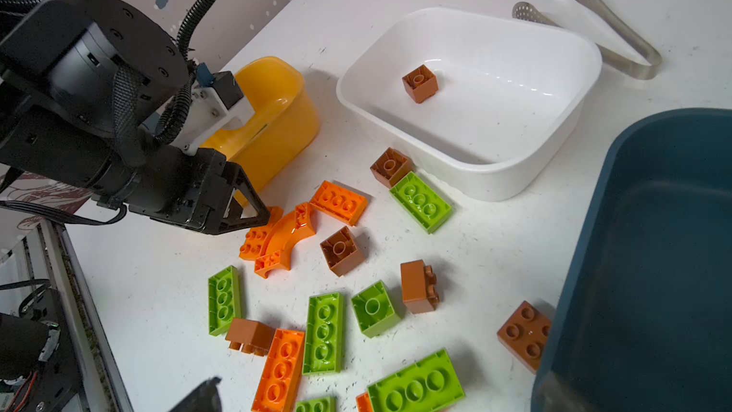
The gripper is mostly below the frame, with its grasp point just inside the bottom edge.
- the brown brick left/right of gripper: Right.
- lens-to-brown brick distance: 0.22m.
